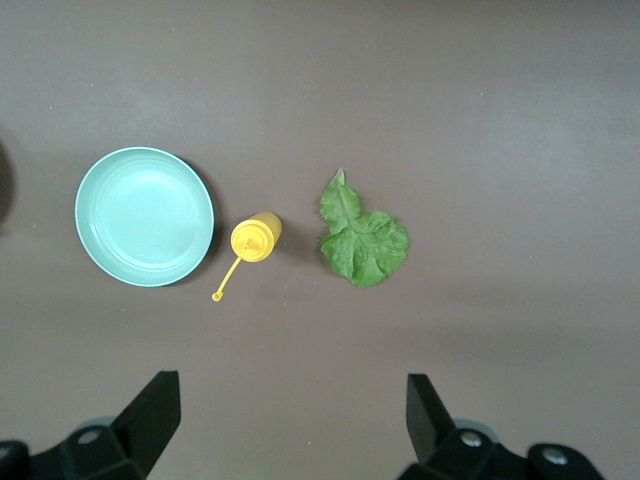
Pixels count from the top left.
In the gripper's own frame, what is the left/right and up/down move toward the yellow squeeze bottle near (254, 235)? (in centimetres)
left: 6.0, up: 3.7
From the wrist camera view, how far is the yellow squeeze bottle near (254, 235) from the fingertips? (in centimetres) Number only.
27.1
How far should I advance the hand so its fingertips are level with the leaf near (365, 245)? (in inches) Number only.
15.7
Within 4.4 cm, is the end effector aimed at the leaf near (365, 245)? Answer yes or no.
no
